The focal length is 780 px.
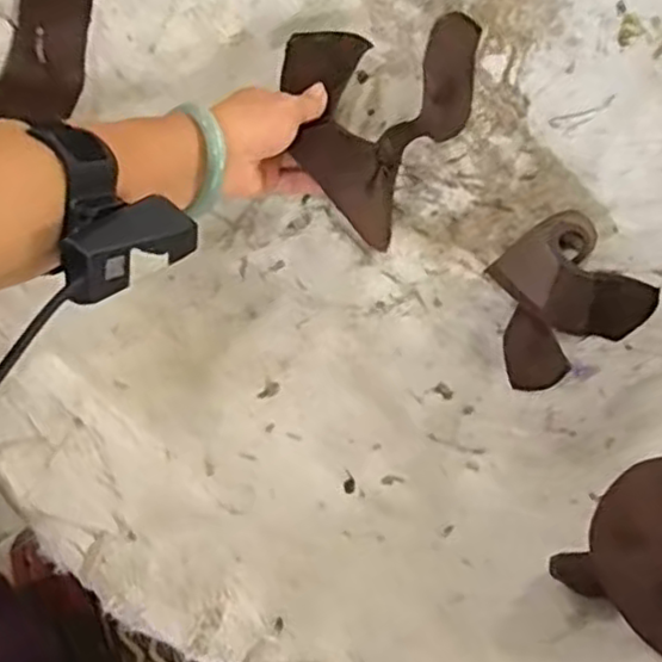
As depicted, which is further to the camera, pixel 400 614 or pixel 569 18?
pixel 569 18

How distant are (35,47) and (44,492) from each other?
28.5cm

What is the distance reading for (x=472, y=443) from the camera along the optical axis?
1.869 feet

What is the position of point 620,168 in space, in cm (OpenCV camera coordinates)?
(22.2, -12.4, 58.3)

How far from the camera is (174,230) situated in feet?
1.296

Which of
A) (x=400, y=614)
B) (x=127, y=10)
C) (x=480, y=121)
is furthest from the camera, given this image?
(x=480, y=121)

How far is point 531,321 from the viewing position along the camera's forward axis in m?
0.522

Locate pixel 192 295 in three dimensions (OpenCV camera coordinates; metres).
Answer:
(-0.102, -0.027, 0.592)

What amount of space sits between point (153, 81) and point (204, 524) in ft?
1.077

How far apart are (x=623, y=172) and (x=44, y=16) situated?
0.418 metres

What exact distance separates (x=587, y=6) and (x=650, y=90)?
7.6 centimetres

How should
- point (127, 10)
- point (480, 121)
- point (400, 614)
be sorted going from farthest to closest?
1. point (480, 121)
2. point (127, 10)
3. point (400, 614)

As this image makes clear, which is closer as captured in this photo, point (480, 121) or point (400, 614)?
point (400, 614)

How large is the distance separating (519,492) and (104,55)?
0.422m

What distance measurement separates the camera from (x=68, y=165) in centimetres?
38.2

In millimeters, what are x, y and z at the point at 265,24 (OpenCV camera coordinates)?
(-50, -240, 614)

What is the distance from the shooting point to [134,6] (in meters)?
0.552

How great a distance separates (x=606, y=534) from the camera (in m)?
0.415

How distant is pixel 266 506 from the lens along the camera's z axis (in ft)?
1.723

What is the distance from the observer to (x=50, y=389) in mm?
474

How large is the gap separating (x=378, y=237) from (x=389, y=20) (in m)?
0.184

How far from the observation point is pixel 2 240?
1.161 ft
